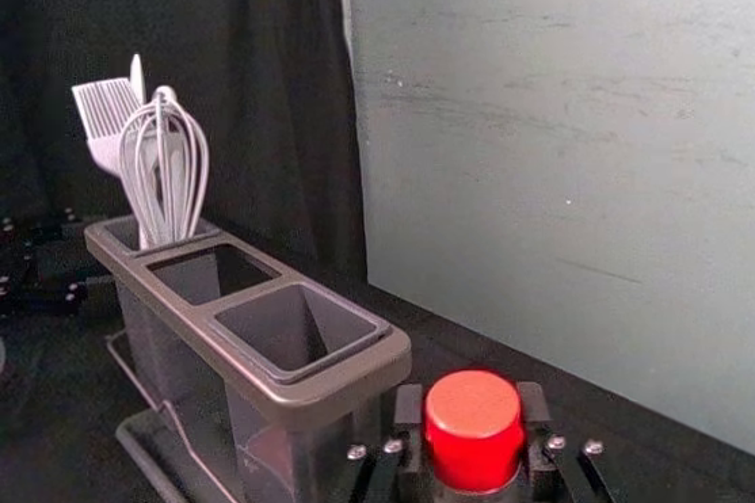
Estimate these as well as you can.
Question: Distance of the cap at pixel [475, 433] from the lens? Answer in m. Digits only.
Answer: 0.132

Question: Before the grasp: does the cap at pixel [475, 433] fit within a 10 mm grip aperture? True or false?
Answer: false

